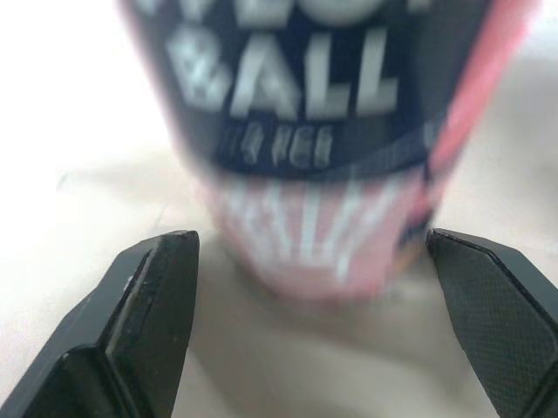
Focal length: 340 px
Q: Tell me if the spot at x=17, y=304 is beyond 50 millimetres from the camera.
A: yes
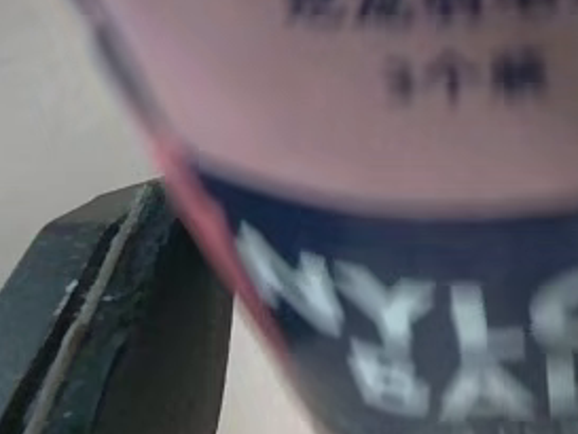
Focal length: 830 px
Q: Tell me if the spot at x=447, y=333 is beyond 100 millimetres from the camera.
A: no
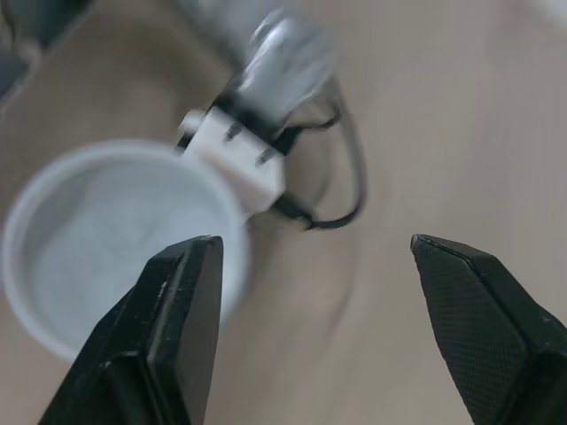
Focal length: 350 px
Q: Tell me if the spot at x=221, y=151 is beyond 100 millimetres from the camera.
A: yes
